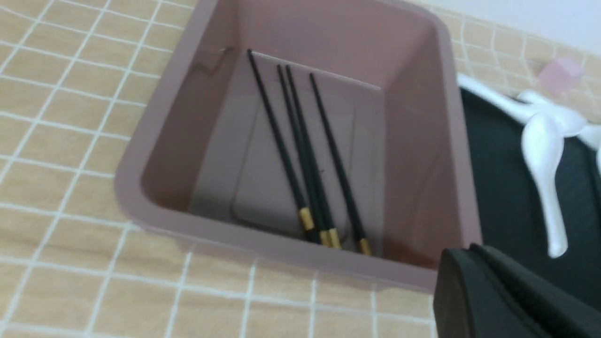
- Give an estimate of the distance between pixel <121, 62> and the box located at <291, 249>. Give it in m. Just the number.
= 0.285
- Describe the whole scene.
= An open brownish-mauve bin sits on a surface with a tan tile pattern, and several thin black sticks with gold-coloured ends lie inside it. To the right is a dark area holding white utensils, including one that looks like a spoon. Part of a dark gripper shows at the lower right, and a small pink object is near the upper right.
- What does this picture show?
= It shows a brownish bin with thin dark sticks in it, next to a dark area with white utensils, on a tile-patterned surface.
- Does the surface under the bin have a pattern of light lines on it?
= Yes, light lines divide the tan surface into tile shapes.
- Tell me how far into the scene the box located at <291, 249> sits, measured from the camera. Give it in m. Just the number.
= 0.242
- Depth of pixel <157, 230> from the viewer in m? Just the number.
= 0.231
